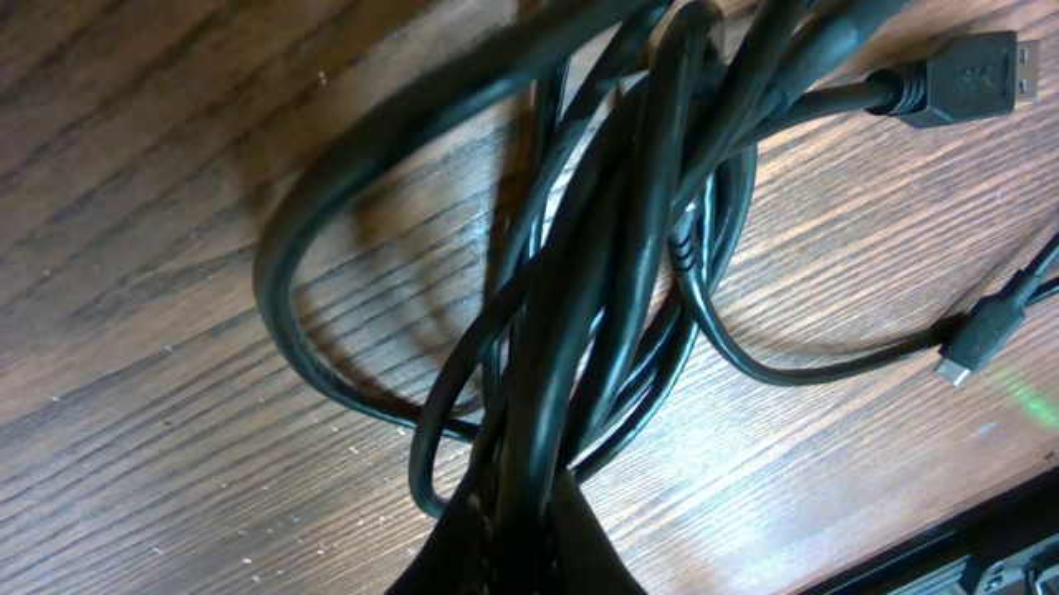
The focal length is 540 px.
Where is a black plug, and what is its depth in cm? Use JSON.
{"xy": [965, 85], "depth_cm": 10.9}
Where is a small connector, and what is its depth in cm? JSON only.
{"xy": [995, 319], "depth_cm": 17.6}
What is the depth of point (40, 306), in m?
0.093
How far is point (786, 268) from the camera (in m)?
0.141
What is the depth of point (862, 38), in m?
0.099
